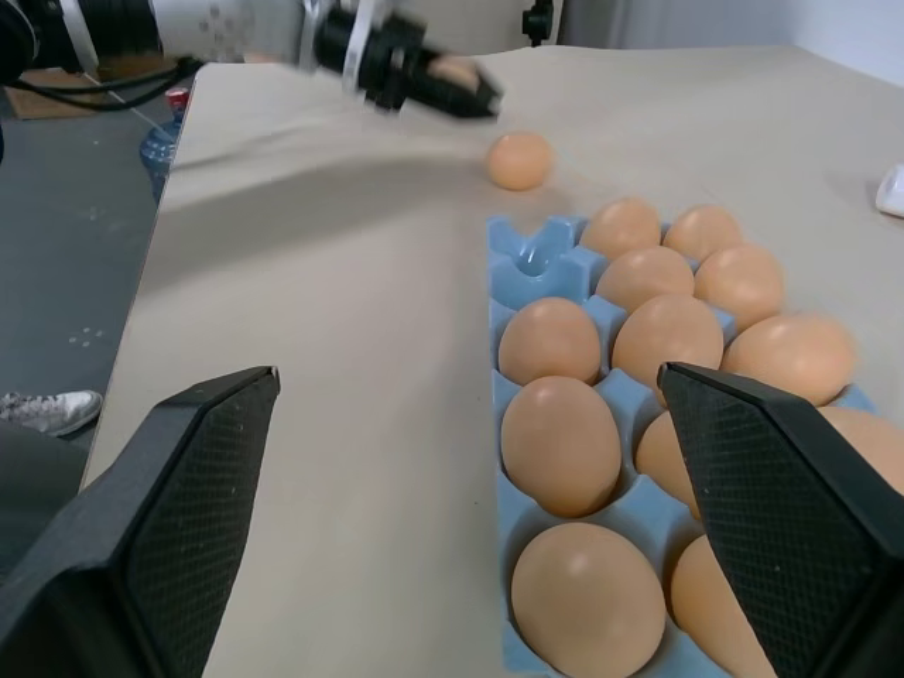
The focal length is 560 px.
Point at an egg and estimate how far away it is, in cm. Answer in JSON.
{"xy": [588, 601], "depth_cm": 15.7}
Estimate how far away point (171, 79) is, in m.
0.43
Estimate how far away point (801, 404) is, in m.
0.07
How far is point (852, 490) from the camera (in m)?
0.06
